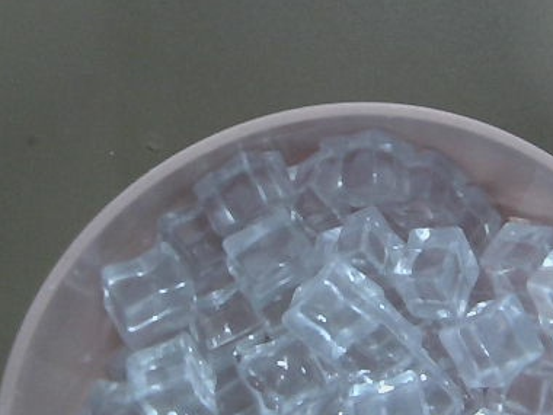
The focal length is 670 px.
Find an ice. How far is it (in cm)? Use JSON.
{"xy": [147, 287], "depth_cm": 21.8}
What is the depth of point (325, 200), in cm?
22.4
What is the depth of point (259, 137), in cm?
19.5
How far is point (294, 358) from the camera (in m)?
0.221
